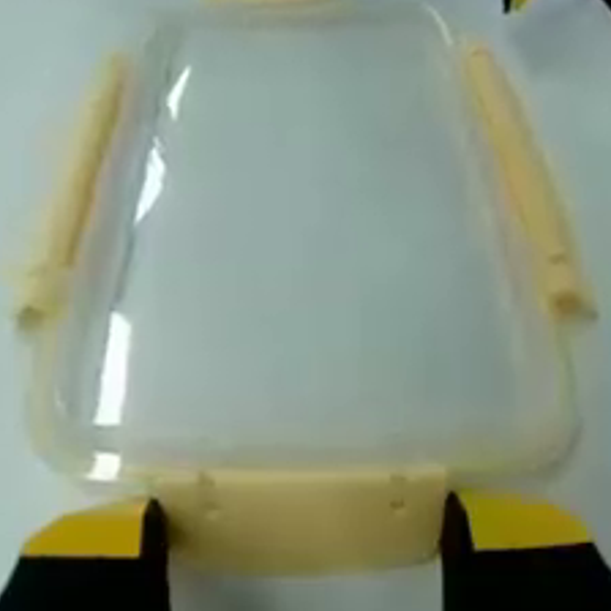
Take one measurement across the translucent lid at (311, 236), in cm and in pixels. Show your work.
Actual size ≈ 13.4 cm
Edges: (81, 242), (520, 232)
Size in the image = √((520 - 81)² + (242 - 232)²) = 439 px
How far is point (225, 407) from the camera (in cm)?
13.5
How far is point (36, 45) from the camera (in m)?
0.247
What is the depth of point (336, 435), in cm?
13.0
